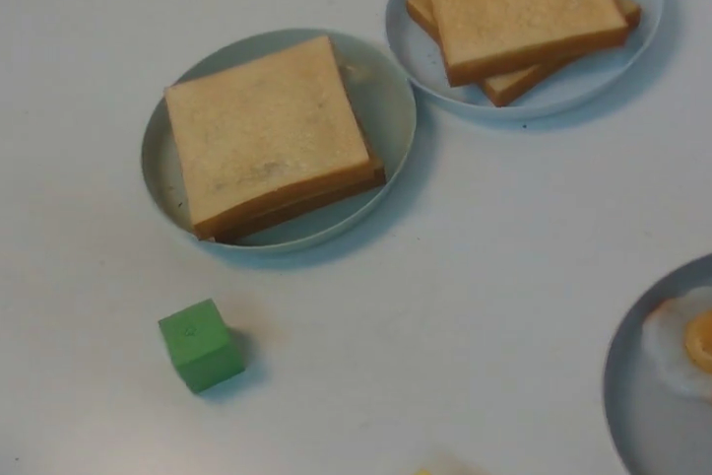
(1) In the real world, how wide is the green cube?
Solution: 3.6 centimeters
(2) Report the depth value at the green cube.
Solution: 50.6 centimeters
